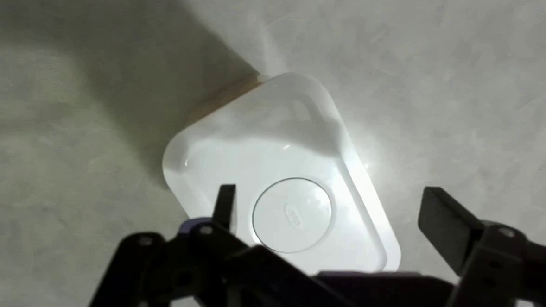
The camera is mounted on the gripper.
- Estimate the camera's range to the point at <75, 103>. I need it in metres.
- About 0.316 metres.
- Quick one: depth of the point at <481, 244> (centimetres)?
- That's 10.3 centimetres.
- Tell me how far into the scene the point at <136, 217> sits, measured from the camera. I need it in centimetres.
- That's 35.6 centimetres.
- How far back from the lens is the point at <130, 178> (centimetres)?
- Estimated at 34.3 centimetres.
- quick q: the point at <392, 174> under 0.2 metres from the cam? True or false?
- false
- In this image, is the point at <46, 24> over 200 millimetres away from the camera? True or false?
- true
